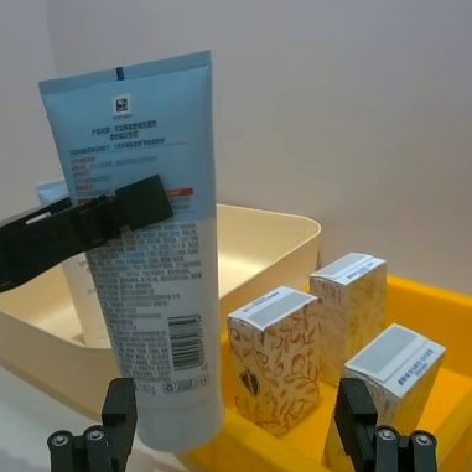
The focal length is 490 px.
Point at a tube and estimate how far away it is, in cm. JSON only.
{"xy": [126, 123], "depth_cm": 19.6}
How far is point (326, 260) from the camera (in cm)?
59.8
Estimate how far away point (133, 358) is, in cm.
23.2
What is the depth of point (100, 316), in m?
0.493
